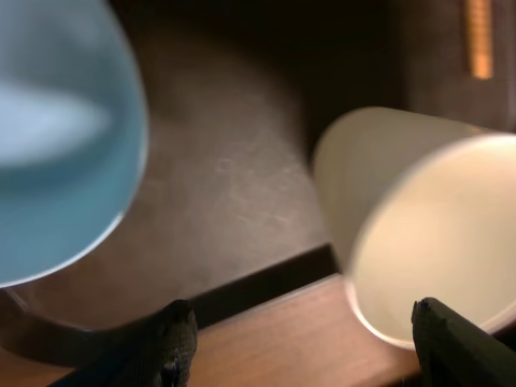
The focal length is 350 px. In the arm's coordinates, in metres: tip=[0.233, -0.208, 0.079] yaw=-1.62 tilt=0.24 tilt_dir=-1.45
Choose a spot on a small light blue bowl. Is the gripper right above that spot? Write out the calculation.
Small light blue bowl: at (39, 213)
Spot straight below the gripper: (258, 193)
Gap right in the picture ≈ -0.090 m
Gap up in the picture ≈ 0.006 m (measured in the arm's xy plane; from this camera angle, the point appears below the landing spot)
Picture right, in the arm's axes = (cos(yaw), sin(yaw)) = (cos(-1.62), sin(-1.62)) = (-0.049, -0.999)
Picture up, in the arm's axes = (-sin(yaw), cos(yaw)) = (0.999, -0.049)
Move = gap right × picture right + gap up × picture up = -0.090 × (-0.049, -0.999) + 0.006 × (0.999, -0.049) = (0.010, 0.090) m
Goal = tip + move = (0.233, -0.208) + (0.010, 0.090) = (0.243, -0.118) m
Distance to move = √(0.010² + 0.090²) = 0.091 m
Lined up (within 0.02 m)? 0.091 ≥ 0.02, so no
